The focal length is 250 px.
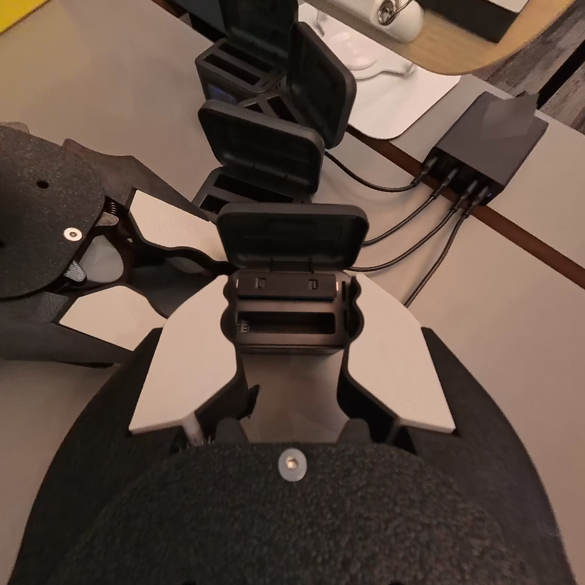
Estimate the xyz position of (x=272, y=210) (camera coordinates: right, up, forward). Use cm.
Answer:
(-1.0, 3.9, 11.6)

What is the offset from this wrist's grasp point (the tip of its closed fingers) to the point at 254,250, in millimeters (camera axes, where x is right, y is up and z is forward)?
(-22, 16, -1)

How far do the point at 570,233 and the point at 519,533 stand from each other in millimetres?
292

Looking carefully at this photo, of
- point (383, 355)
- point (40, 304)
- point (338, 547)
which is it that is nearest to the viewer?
point (338, 547)

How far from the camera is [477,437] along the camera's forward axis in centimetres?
5.8

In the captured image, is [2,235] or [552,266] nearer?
[2,235]

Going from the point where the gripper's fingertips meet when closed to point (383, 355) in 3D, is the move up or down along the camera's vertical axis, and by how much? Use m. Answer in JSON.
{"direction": "down", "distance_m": 0.029}

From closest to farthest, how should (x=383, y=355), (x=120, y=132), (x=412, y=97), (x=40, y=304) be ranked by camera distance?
(x=383, y=355) < (x=40, y=304) < (x=120, y=132) < (x=412, y=97)

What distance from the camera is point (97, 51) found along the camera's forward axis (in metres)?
0.29

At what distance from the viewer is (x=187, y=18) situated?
1.063 feet

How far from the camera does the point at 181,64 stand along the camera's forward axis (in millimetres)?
283

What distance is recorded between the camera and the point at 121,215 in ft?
0.43

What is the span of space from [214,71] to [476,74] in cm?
186.0

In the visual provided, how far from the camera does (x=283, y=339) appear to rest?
13.5cm

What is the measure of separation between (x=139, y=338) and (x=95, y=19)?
44.2cm

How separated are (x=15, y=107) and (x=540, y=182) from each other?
0.54 m

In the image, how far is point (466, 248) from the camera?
0.703ft

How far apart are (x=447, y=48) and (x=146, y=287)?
25.7 centimetres

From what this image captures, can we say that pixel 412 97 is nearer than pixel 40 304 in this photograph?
No

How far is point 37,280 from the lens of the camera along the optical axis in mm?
98

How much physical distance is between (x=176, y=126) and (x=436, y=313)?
305 millimetres

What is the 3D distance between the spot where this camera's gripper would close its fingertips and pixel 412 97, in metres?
0.28

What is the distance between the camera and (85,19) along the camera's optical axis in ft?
1.00

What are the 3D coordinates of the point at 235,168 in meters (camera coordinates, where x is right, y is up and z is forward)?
(-0.041, 0.089, 0.176)

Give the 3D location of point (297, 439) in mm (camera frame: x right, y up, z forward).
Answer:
(4, -98, 163)

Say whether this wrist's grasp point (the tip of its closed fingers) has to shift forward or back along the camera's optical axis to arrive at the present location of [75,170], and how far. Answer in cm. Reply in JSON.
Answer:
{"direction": "back", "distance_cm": 3.3}

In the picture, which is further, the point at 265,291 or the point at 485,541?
the point at 265,291
